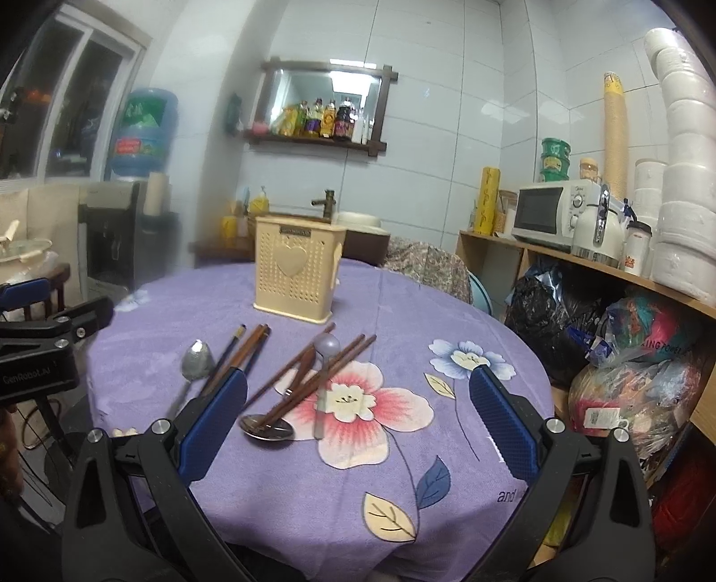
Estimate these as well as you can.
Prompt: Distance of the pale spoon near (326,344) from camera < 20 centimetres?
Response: no

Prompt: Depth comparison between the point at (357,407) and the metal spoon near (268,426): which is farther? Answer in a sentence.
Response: Of the point at (357,407) and the metal spoon near (268,426), the more distant from the viewpoint is the point at (357,407).

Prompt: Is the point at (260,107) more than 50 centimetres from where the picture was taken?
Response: yes

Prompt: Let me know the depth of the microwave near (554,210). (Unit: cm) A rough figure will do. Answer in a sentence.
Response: Looking through the camera, the microwave near (554,210) is about 80 centimetres away.

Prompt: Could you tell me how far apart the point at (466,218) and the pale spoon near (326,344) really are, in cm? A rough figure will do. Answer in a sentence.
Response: As the crow flies, the point at (466,218) to the pale spoon near (326,344) is 139 centimetres.

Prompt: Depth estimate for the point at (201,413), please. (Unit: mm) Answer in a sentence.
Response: Looking through the camera, the point at (201,413) is about 70 millimetres away.

